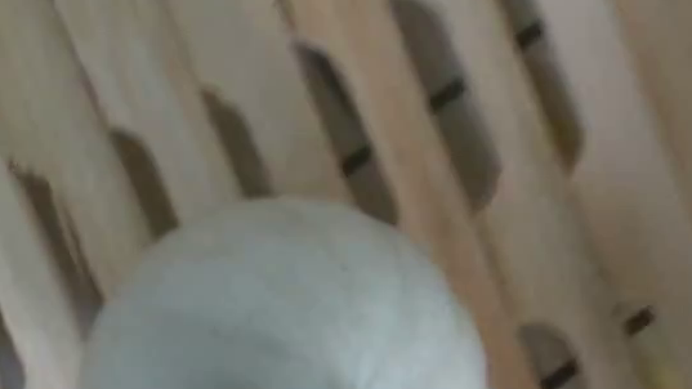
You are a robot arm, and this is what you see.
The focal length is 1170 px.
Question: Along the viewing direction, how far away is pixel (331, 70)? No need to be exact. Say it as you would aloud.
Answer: seventeen centimetres

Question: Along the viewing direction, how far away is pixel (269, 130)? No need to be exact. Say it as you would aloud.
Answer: seventeen centimetres

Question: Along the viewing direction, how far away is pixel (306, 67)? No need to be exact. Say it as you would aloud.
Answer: seventeen centimetres

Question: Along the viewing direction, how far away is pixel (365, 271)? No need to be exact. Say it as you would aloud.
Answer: twelve centimetres

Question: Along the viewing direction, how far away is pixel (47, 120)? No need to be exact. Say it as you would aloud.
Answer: seventeen centimetres

